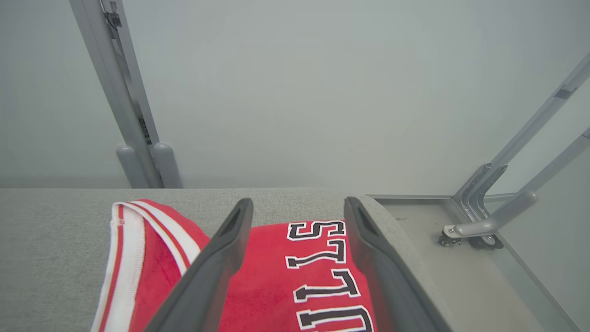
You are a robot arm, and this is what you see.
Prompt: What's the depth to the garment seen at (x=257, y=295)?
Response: Depth: 0.181 m.

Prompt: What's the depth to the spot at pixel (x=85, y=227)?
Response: Depth: 0.222 m.

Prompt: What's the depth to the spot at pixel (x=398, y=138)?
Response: Depth: 0.615 m.

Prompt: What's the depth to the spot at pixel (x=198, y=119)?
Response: Depth: 0.523 m.

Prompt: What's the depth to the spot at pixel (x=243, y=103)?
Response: Depth: 0.505 m.

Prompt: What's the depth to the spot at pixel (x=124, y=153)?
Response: Depth: 0.527 m.

